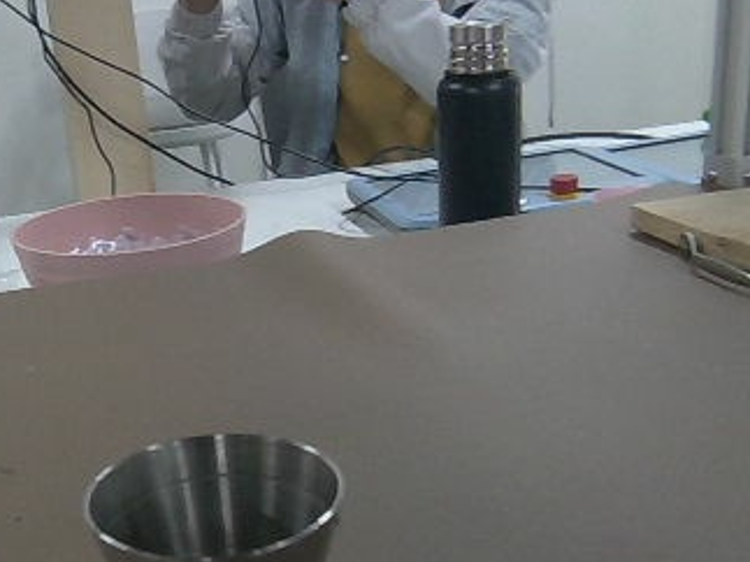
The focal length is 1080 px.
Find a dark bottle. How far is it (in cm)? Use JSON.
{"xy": [479, 124], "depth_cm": 89.3}
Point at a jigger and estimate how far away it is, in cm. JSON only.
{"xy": [212, 526], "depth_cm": 21.4}
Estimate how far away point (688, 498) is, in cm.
40.3
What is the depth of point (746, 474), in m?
0.414
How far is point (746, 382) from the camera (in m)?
0.491
